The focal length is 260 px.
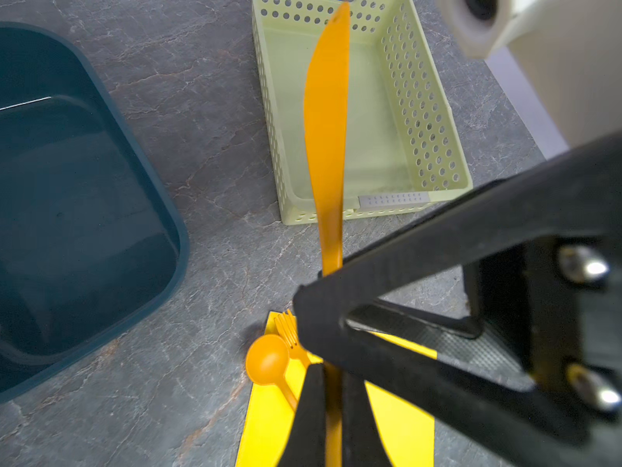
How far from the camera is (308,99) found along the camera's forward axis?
8.7 centimetres

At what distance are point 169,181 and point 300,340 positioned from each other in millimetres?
266

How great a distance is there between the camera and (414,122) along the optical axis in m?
0.348

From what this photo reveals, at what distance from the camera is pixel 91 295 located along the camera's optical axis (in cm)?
23.9

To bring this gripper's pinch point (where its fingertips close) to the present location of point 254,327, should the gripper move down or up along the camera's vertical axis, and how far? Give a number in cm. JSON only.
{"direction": "down", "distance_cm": 3.7}

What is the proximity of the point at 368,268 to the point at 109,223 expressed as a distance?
277mm

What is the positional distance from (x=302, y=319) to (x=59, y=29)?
41.4cm

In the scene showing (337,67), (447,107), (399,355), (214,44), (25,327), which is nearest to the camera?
(399,355)

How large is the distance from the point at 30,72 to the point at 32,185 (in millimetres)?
92

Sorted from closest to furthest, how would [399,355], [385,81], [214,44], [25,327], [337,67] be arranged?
[399,355]
[337,67]
[25,327]
[214,44]
[385,81]

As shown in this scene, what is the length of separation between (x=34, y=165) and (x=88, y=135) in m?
0.048

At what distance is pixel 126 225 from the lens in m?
0.258

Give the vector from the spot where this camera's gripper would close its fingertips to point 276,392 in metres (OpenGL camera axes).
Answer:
(-0.037, -0.091, -0.161)

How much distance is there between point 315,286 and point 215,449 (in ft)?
0.804

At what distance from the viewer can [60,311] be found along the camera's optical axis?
23.1cm

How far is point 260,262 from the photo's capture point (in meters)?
0.284

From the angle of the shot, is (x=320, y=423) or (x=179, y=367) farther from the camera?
(x=179, y=367)

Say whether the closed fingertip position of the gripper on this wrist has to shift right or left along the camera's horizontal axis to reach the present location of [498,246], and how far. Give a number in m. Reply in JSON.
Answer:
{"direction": "right", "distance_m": 0.030}

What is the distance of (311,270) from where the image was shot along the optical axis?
29.5cm

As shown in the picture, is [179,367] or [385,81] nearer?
[179,367]

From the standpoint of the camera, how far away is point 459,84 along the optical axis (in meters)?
0.449

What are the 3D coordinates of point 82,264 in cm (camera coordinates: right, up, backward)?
(-19.7, -2.5, -24.3)

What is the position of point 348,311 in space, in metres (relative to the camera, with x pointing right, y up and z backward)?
(0.010, -0.018, -0.066)

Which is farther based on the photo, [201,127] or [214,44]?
[214,44]

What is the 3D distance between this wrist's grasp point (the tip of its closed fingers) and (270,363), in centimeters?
16.8

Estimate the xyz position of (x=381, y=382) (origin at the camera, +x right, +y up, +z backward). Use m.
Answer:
(0.017, -0.034, -0.063)

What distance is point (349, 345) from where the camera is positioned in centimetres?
6.6
